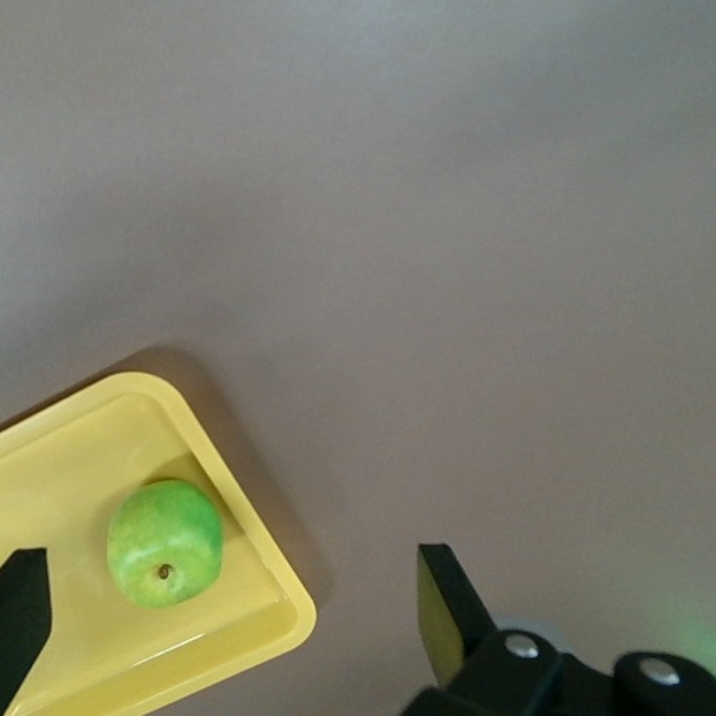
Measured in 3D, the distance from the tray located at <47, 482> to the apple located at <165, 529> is 111 mm.
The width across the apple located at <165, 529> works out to 74 mm.
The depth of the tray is 452 mm.
